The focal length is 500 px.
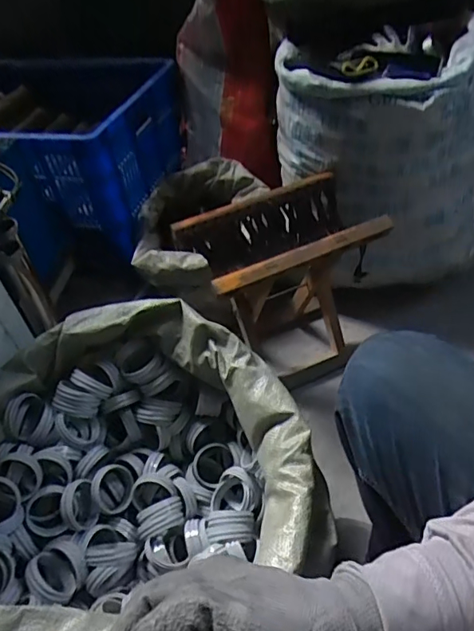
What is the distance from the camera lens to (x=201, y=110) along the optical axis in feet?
4.475

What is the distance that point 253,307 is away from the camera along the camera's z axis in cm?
98.8

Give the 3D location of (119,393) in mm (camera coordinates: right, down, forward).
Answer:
(-159, 106, 679)

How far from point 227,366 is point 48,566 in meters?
0.316

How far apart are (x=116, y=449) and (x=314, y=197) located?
1.934 ft

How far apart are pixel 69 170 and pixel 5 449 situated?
2.405 ft

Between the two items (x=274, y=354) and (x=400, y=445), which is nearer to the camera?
(x=400, y=445)

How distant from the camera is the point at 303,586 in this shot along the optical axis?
292mm

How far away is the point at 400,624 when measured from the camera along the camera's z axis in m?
0.281

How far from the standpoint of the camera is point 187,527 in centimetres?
63.7

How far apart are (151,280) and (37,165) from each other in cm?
37.3

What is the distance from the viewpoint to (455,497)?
41.5 cm

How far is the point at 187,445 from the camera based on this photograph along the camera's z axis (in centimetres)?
70.9

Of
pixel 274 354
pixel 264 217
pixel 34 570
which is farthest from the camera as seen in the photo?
pixel 274 354

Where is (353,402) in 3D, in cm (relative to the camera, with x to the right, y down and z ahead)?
(11.2, 8.5, 48.5)

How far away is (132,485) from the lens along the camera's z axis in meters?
0.668

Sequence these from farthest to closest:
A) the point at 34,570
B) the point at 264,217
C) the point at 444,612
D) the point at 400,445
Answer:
1. the point at 264,217
2. the point at 34,570
3. the point at 400,445
4. the point at 444,612

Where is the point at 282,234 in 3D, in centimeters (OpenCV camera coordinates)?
(8.8, -15.5, 96.0)

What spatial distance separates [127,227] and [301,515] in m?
0.931

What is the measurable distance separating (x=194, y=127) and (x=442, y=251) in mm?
753

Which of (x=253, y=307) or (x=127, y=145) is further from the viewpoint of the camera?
(x=127, y=145)

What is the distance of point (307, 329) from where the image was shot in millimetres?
1161

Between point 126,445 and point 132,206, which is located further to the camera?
point 132,206
